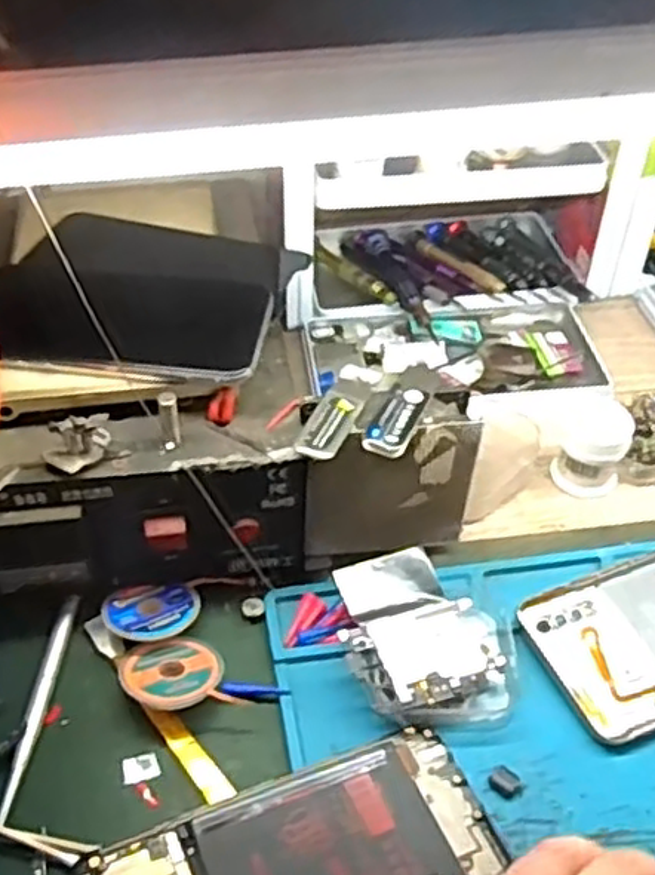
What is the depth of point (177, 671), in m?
0.402
